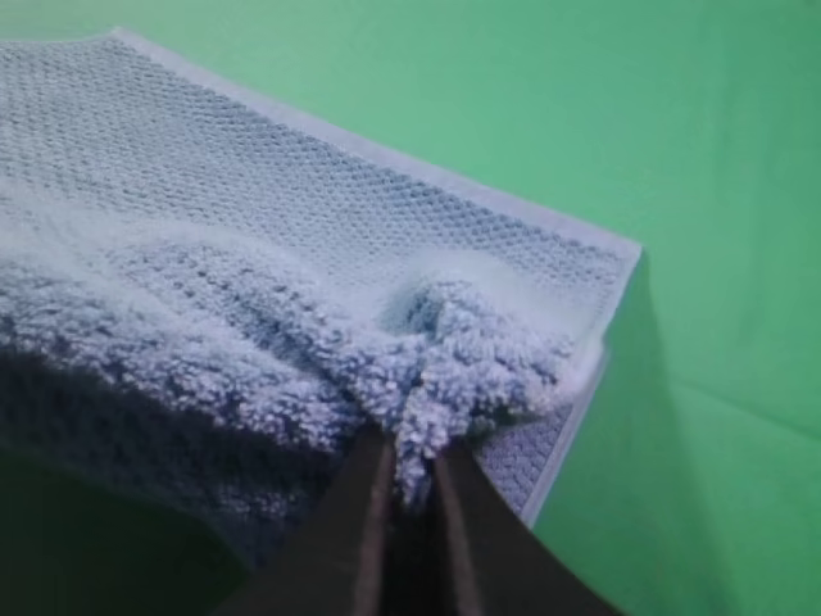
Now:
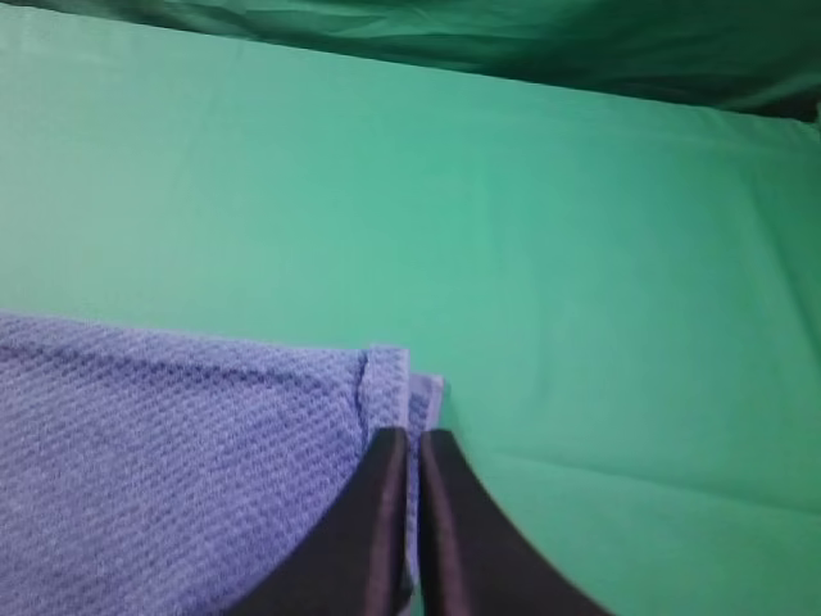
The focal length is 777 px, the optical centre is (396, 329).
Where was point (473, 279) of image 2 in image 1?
[711, 173]
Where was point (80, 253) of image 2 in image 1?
[287, 63]
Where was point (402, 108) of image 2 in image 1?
out of view
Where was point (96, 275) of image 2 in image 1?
[301, 90]
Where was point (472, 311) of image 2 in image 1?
[702, 210]
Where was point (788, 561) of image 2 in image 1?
out of view
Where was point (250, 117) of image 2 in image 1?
out of view
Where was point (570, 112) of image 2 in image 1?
out of view
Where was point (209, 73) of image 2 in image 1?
out of view
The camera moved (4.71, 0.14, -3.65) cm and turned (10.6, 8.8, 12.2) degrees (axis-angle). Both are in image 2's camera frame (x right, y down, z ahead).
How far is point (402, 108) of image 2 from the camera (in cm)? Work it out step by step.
Same point in image 1: out of view, so can't triangulate
Estimated depth ≈ 63.0 cm
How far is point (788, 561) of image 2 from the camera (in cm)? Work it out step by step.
Same point in image 1: out of view, so can't triangulate
Estimated depth ≈ 45.1 cm
